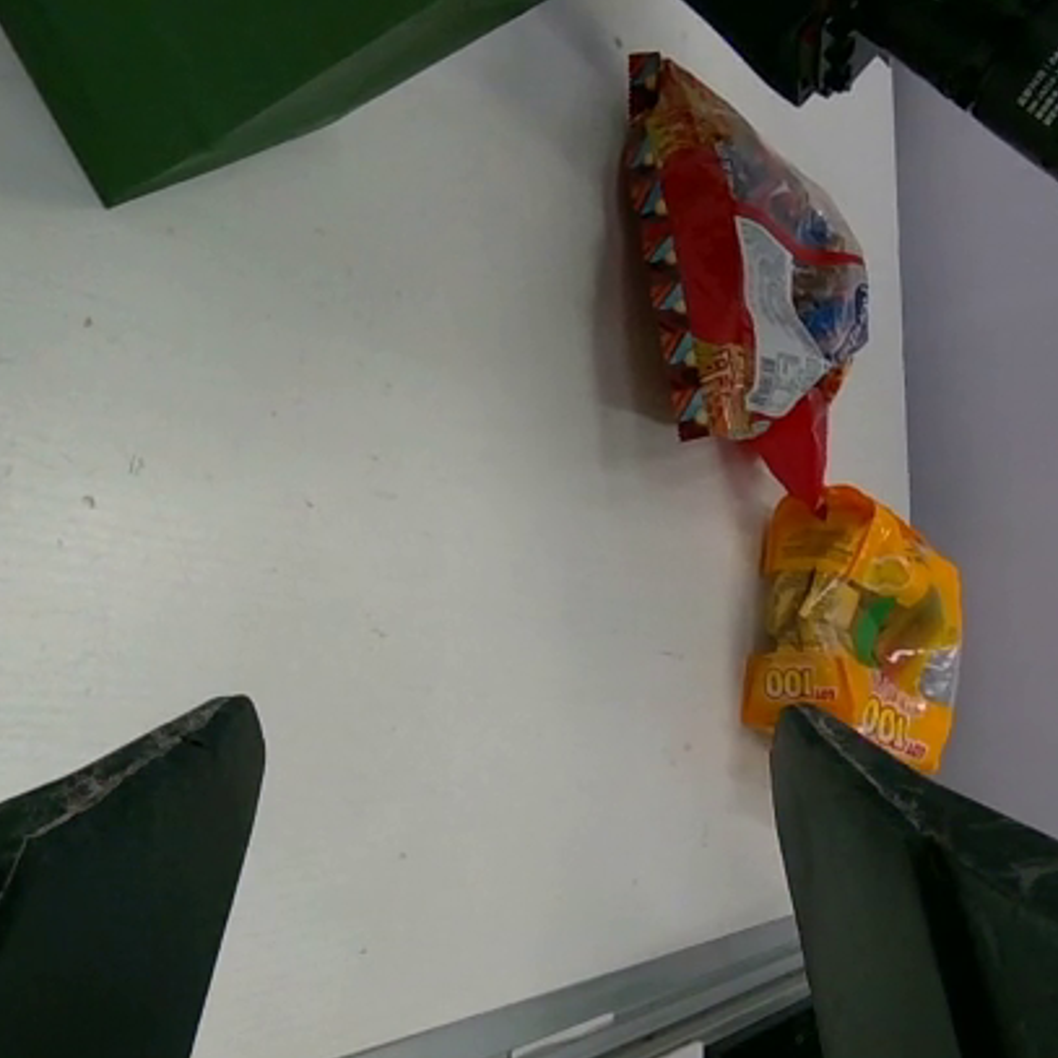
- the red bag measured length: 22.1 cm.
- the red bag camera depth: 49.6 cm.
